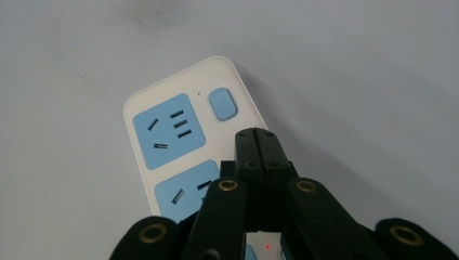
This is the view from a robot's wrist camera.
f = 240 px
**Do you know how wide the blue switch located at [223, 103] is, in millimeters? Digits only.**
12

